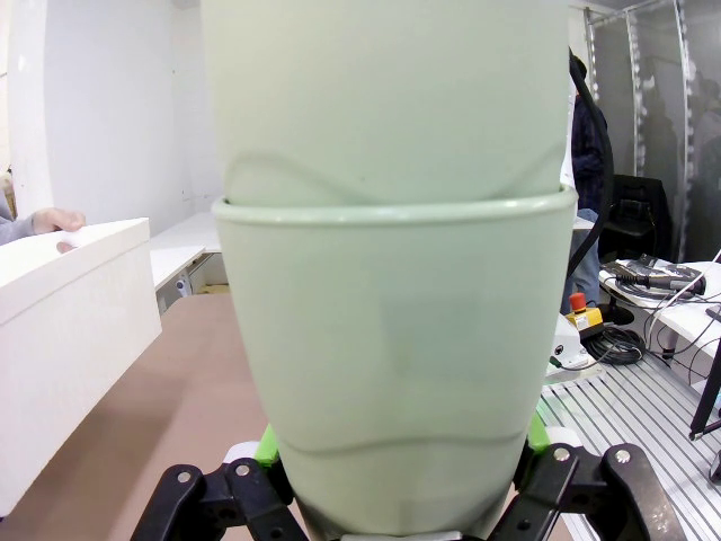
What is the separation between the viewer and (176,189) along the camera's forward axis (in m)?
2.929

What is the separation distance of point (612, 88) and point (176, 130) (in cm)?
380.3

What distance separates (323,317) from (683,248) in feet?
11.106

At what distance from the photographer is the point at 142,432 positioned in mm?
461

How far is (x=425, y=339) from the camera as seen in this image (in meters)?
0.067

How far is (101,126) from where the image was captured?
184.1 cm

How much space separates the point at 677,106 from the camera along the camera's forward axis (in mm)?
2197

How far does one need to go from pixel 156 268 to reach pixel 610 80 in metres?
3.847

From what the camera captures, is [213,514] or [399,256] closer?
[399,256]

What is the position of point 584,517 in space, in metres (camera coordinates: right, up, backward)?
(0.304, -0.327, -0.430)

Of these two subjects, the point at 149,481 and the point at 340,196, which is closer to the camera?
the point at 340,196

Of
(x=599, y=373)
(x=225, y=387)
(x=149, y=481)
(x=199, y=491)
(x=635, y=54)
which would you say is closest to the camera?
(x=199, y=491)

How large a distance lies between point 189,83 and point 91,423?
3160mm

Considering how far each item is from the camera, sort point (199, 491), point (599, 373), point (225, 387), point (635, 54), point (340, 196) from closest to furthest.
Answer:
point (340, 196)
point (199, 491)
point (225, 387)
point (599, 373)
point (635, 54)

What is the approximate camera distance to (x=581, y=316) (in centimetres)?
85.6

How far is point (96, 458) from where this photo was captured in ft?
1.317

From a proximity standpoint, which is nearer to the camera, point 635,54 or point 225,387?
point 225,387

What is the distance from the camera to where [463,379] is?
2.76 inches

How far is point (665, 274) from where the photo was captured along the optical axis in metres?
0.898

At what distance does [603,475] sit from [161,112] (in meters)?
3.204

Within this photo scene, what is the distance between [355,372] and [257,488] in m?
0.044

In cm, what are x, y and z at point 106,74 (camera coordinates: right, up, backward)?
(-145.4, 115.9, -179.7)

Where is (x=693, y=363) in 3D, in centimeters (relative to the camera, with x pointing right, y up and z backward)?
(73.2, -18.8, -67.3)
